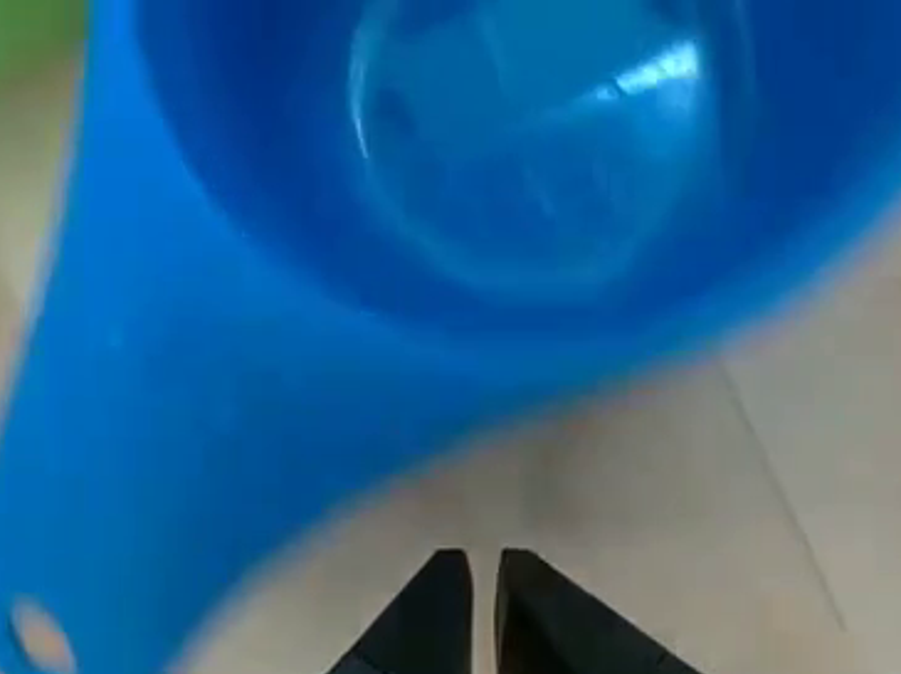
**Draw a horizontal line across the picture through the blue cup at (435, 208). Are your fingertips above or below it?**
below

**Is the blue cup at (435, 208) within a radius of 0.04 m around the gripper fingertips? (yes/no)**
no

